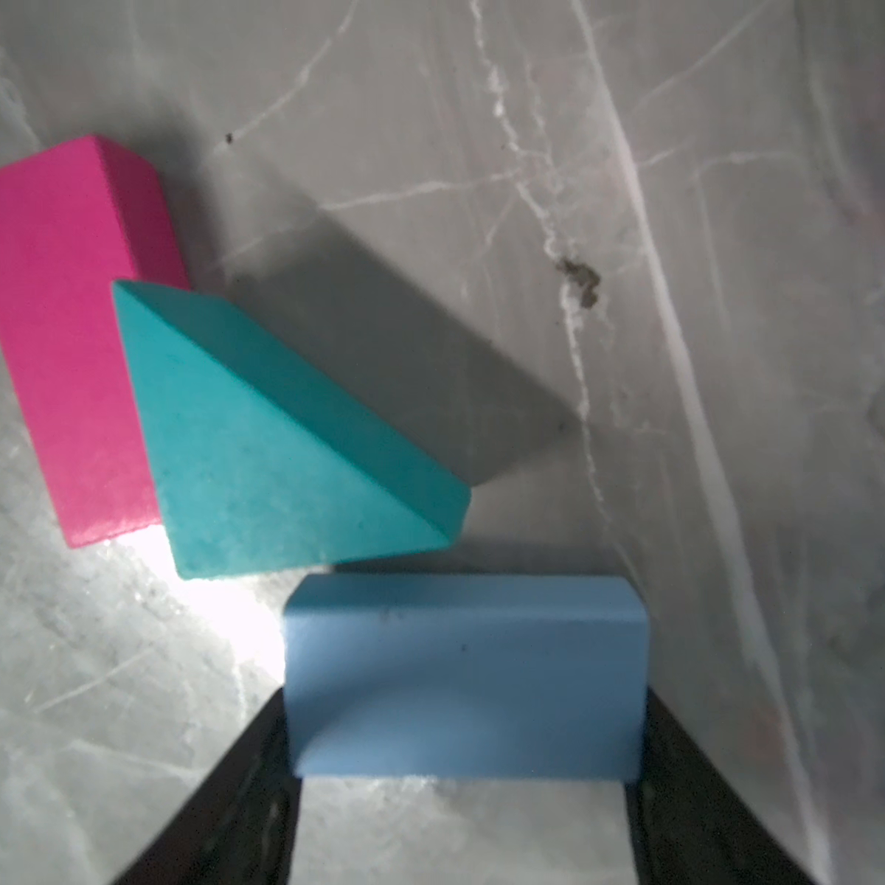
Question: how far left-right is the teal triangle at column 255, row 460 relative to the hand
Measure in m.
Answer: left by 0.030

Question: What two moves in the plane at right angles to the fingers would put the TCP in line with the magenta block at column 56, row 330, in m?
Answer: left by 0.068, then up by 0.066

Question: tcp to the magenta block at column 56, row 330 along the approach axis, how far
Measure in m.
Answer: 0.018

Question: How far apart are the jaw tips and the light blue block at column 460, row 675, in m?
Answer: 0.020

